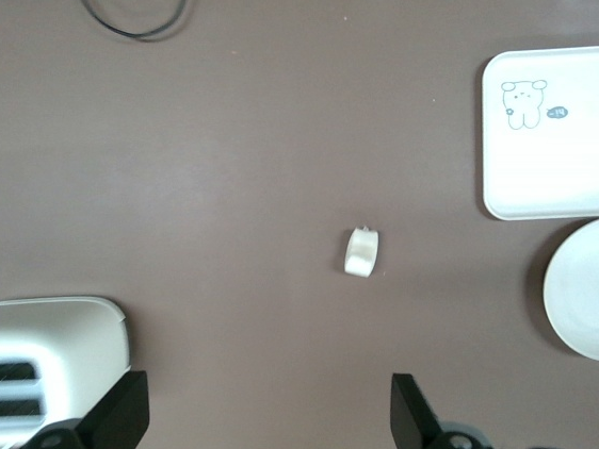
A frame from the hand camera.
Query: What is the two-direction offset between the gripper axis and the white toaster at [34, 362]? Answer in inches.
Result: 10.6 left, 3.6 down
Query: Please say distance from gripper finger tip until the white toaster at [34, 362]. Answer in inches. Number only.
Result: 15.3
